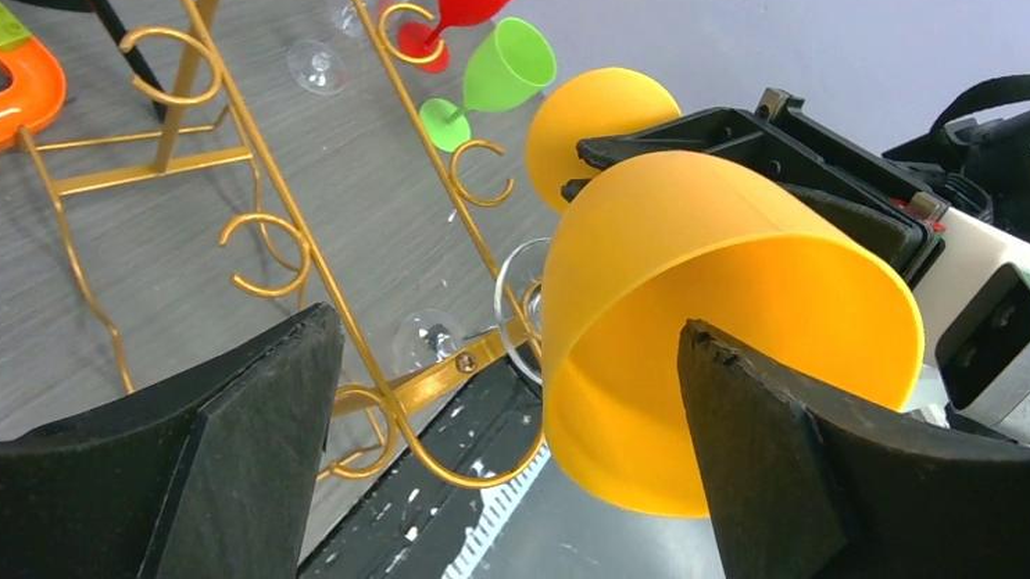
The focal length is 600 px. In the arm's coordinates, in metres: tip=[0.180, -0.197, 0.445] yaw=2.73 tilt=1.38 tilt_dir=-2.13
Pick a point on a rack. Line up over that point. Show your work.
Rack: at (399, 397)
Going straight down, the gripper lands at: (510, 321)
Offset right in the picture ≈ 0.023 m, ignoring height (the point only appears left of the landing spot because of the viewpoint)
Offset up in the picture ≈ 0.003 m
Picture right, in the arm's axes = (cos(yaw), sin(yaw)) = (cos(2.73), sin(2.73)) = (-0.916, 0.400)
Picture up, in the arm's axes = (-sin(yaw), cos(yaw)) = (-0.400, -0.916)
Move = offset right × picture right + offset up × picture up = 0.023 × (-0.916, 0.400) + 0.003 × (-0.400, -0.916) = (-0.022, 0.006) m
Target = tip + move = (0.180, -0.197) + (-0.022, 0.006) = (0.158, -0.191) m
Length of the move = √((-0.022)² + 0.006²) = 0.023 m
Lined up before the move (within 0.02 m)? 0.023 ≥ 0.02, so no
